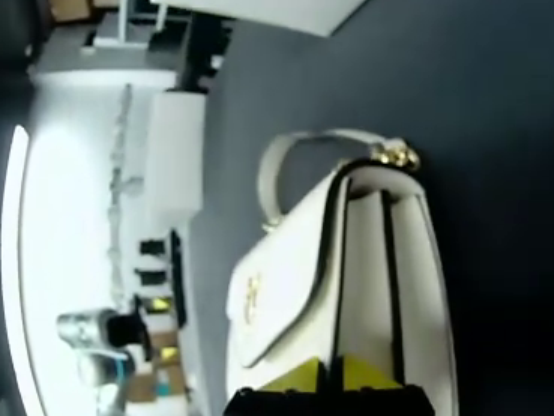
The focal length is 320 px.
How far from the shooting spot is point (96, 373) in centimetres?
62.6

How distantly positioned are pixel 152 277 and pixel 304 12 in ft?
7.369

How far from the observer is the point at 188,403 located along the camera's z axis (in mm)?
2594

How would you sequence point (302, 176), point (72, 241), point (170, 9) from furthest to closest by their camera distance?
point (170, 9) > point (72, 241) > point (302, 176)

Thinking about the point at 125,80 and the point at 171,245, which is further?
the point at 125,80

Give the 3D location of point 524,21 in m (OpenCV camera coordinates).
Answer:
(0.098, -0.083, 0.086)

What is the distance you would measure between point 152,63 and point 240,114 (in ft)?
10.180

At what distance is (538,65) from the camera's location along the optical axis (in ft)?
0.275

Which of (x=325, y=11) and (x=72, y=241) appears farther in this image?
(x=72, y=241)

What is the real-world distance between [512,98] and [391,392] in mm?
119

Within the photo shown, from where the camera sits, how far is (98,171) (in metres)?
2.858

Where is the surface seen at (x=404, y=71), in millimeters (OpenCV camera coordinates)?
(68, -79, 157)

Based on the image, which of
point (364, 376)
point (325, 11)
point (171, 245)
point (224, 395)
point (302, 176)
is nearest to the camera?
point (364, 376)

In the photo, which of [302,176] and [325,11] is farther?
[302,176]

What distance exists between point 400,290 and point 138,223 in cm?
267.5

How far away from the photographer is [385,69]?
0.568 feet

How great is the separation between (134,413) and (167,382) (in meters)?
0.656

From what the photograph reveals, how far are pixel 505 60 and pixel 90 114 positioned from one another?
367.6 cm

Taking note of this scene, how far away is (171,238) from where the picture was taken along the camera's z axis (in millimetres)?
2090

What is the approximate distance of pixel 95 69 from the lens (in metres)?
2.912

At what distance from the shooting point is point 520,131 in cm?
9.5

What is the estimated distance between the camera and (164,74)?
126.23 inches

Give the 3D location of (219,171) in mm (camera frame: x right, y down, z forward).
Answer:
(-107, -68, 588)
